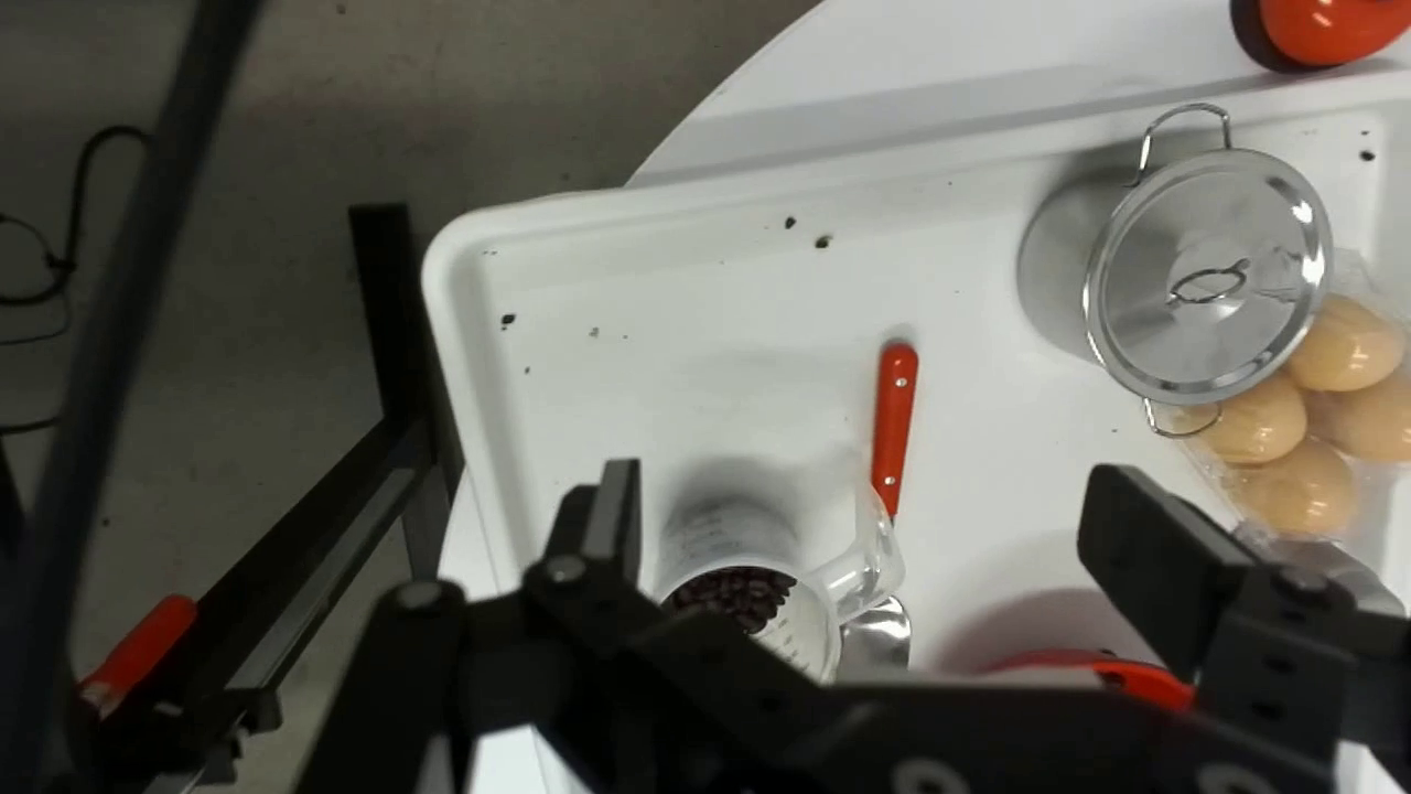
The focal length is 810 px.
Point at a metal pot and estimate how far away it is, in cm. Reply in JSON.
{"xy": [1173, 257], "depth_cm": 32.0}
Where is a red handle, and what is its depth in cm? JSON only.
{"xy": [898, 367], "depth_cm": 38.5}
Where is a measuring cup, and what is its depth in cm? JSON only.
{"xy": [728, 533], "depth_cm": 36.7}
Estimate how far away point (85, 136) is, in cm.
104.9
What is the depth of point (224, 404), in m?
1.175
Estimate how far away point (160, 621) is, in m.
0.469
